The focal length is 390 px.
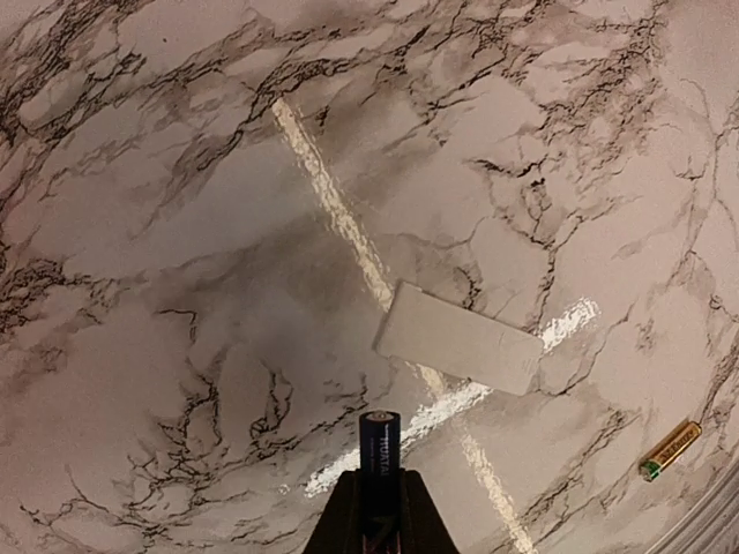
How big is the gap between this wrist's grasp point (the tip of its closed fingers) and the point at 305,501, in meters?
0.061

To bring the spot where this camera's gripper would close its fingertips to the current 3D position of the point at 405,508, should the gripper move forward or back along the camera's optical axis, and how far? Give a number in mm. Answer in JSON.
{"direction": "back", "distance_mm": 21}

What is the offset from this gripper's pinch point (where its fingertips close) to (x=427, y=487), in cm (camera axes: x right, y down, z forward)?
(1.9, 2.8, 4.8)

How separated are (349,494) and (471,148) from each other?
120 mm

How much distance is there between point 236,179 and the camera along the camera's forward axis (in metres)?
0.127

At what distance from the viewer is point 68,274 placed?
12.0 centimetres

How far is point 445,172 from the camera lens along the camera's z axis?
13.5 cm

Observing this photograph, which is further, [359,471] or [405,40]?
[405,40]

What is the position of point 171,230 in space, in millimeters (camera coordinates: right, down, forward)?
(-73, -20, 125)

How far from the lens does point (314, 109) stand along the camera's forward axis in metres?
0.128

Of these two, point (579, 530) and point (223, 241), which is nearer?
point (223, 241)

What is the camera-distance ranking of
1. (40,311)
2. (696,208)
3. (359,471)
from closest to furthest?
(359,471) < (40,311) < (696,208)

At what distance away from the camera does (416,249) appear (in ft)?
0.444

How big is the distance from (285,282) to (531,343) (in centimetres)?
9.5

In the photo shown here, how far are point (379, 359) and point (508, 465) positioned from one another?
0.074 m

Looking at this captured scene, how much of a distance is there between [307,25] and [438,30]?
0.051m

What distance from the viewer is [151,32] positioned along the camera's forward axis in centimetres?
11.8

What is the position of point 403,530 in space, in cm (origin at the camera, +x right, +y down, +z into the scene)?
(0.5, 4.9, 6.7)

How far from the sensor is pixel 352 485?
0.270ft

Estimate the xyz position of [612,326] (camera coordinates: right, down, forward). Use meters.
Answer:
(0.102, 0.018, 0.147)

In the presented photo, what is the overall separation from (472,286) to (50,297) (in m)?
0.168

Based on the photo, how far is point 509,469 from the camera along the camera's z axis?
0.145 metres

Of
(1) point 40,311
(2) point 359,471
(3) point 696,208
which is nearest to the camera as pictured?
(2) point 359,471

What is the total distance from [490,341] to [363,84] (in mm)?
106

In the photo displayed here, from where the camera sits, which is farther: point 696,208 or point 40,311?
point 696,208

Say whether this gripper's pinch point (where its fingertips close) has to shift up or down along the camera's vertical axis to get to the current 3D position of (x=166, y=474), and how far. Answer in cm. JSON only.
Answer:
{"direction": "down", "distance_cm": 2.3}

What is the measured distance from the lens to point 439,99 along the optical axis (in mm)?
133
